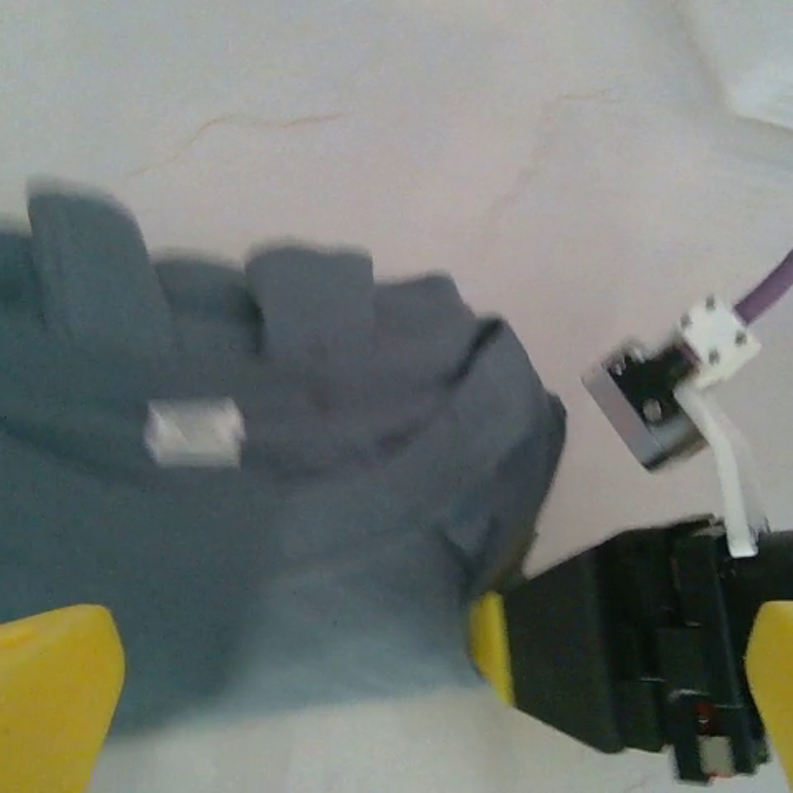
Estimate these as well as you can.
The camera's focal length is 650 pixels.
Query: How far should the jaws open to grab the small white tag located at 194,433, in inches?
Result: It measures about 1.4 in.
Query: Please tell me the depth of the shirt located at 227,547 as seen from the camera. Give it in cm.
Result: The shirt located at 227,547 sits about 23.2 cm away.
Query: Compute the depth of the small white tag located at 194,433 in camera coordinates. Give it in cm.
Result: Approximately 24.3 cm.
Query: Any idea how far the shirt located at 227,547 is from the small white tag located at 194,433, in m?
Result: They're about 0.044 m apart.
